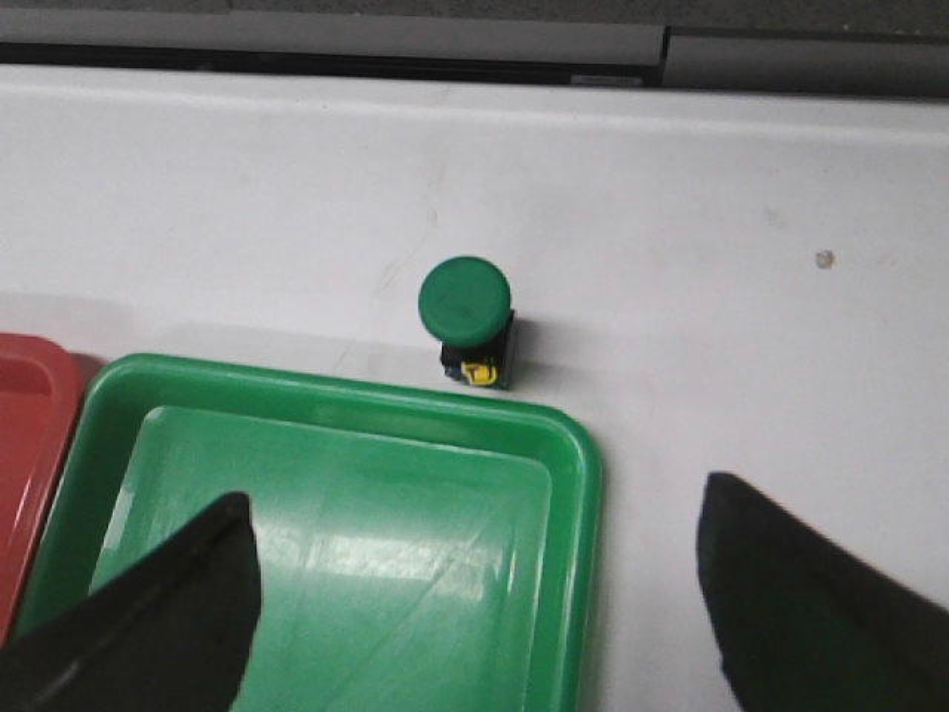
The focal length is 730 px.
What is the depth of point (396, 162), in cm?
41.3
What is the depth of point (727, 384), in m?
0.347
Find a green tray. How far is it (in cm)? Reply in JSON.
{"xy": [426, 519], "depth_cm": 34.3}
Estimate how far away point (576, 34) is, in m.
0.386
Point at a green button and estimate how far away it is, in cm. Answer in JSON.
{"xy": [466, 292], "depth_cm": 29.5}
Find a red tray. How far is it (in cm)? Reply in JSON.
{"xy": [40, 386], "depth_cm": 38.0}
